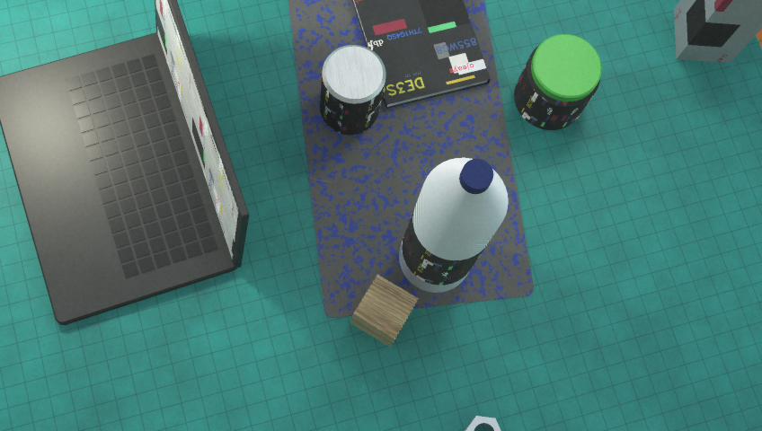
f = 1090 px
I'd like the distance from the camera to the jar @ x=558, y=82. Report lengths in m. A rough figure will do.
1.3
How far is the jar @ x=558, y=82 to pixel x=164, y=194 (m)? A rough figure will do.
0.5
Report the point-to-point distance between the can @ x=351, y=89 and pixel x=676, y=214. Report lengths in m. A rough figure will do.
0.4
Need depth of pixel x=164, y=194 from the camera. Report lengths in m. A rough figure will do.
1.3
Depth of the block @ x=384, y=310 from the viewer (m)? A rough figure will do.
1.2
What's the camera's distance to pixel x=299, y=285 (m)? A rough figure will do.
1.3
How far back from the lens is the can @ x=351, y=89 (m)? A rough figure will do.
1.2
